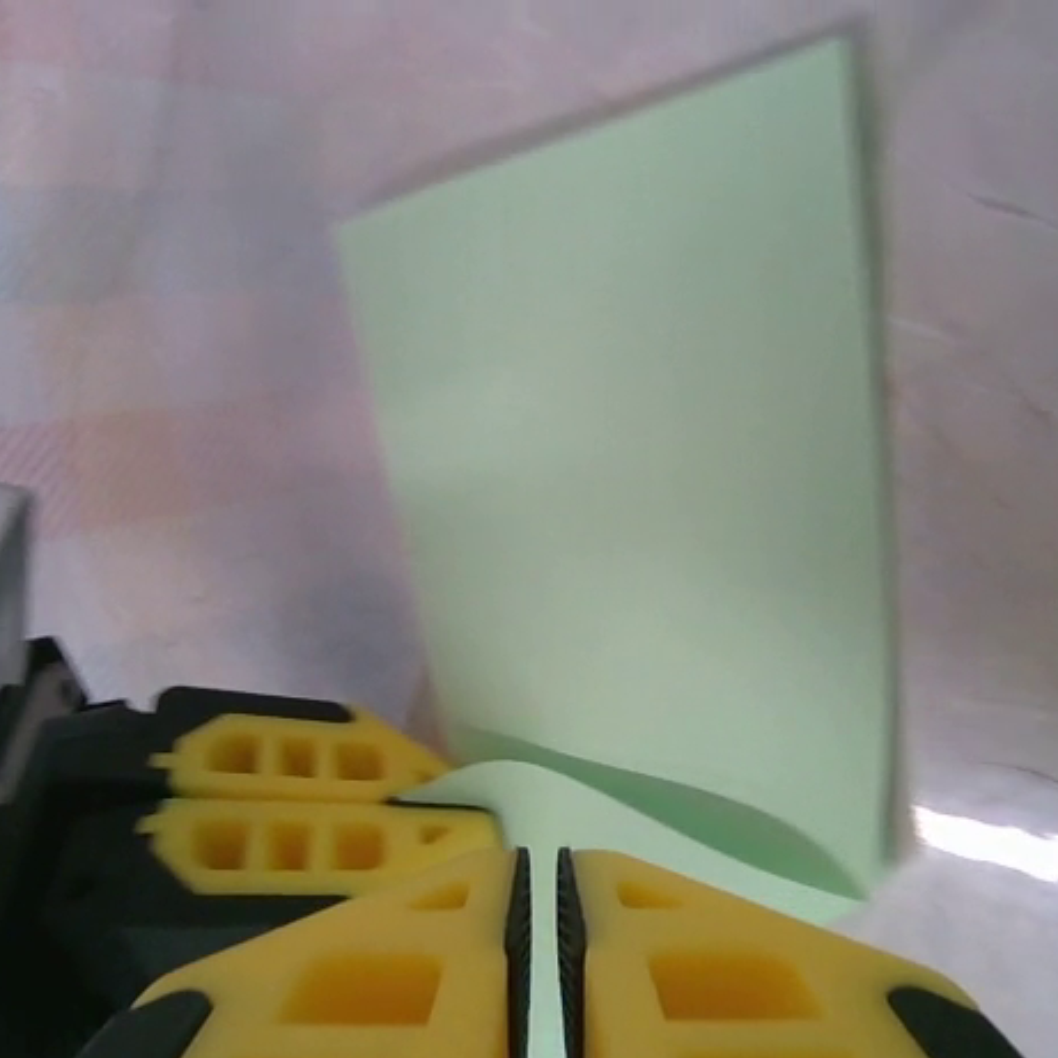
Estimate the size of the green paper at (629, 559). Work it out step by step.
Physical size: about 10.6 cm
Endpoints: (595, 130), (651, 818)
Size in pixels = sqrt((651 - 595)^2 + (818 - 130)^2) = 690 px
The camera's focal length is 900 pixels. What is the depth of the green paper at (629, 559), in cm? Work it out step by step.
Distance from the camera = focal length * physical size / size in pixels = 900 * 10.6 / 690 = 13.8 cm
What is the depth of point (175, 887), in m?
0.147
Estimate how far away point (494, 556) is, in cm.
16.5
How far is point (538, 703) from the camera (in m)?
0.165
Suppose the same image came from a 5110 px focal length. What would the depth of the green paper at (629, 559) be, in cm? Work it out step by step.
Distance from the camera = focal length * physical size / size in pixels = 5110 * 10.6 / 690 = 78.5 cm
